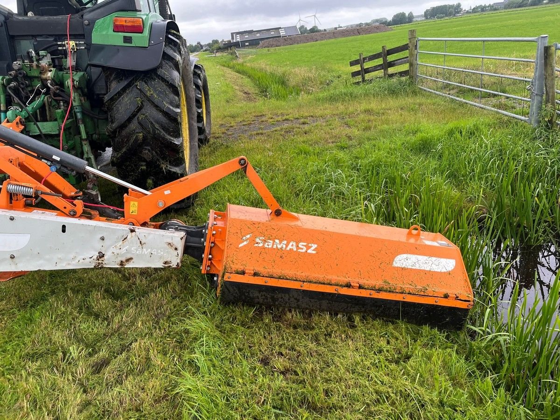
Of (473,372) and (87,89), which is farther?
(87,89)

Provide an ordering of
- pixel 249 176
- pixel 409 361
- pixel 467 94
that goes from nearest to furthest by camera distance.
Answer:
1. pixel 409 361
2. pixel 249 176
3. pixel 467 94

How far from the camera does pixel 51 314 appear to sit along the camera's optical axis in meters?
2.47

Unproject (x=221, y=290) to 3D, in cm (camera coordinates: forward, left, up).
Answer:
(238, 33, -45)

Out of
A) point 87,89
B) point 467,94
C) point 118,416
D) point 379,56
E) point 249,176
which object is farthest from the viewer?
point 379,56

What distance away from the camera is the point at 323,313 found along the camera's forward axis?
8.14ft

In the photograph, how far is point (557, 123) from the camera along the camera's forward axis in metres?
5.06

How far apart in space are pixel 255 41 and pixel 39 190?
224 feet

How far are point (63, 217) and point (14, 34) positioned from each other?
2.21m

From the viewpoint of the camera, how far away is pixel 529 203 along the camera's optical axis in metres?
3.72

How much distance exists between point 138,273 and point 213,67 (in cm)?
2502

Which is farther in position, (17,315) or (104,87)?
(104,87)

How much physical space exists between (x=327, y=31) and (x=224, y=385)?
213 feet

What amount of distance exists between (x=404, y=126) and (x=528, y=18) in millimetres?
36744

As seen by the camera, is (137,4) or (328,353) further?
(137,4)

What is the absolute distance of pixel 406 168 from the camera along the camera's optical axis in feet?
14.1

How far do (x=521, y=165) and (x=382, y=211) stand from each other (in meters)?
1.63

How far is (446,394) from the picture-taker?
6.52ft

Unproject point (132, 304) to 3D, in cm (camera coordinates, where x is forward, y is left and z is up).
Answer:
(256, 89, -57)

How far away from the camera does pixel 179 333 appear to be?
7.75 ft

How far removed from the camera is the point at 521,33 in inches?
870

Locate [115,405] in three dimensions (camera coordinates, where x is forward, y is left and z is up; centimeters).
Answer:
(189, 73, -87)

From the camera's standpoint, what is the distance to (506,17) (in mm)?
40938
